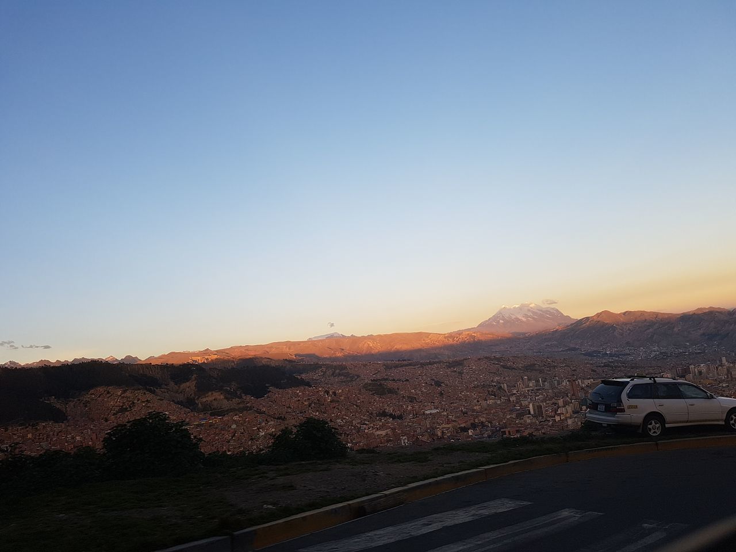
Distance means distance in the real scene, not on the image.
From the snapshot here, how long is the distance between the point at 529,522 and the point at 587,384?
29.7m

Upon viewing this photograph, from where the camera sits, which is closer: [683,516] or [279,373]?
[683,516]

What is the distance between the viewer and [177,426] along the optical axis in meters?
11.5

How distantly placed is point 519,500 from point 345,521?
262 cm

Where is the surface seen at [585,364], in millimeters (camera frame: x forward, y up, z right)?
(54188, -9282, 22826)

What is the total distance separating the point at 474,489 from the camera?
858 centimetres

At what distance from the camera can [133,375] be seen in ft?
111

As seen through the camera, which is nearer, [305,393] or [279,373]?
[305,393]

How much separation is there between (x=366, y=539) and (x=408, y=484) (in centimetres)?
252

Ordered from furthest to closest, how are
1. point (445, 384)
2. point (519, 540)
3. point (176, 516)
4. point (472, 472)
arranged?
point (445, 384), point (472, 472), point (176, 516), point (519, 540)

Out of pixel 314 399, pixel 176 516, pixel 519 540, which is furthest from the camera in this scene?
pixel 314 399

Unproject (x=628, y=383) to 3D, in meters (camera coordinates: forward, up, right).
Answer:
(13.44, -2.80, 6.79)

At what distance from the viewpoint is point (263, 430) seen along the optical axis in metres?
22.4

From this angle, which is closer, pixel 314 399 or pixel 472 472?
pixel 472 472

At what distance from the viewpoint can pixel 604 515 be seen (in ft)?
21.4

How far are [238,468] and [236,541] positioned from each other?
5.12 m

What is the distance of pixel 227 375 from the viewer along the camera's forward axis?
130 ft

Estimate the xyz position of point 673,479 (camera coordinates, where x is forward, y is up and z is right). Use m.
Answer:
(8.64, -3.41, 5.12)

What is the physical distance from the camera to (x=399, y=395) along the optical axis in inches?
1378

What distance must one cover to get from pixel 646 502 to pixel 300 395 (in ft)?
89.3

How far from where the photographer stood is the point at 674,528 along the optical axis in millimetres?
5848

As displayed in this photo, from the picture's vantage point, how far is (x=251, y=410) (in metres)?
28.0

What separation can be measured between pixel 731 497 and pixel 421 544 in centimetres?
474
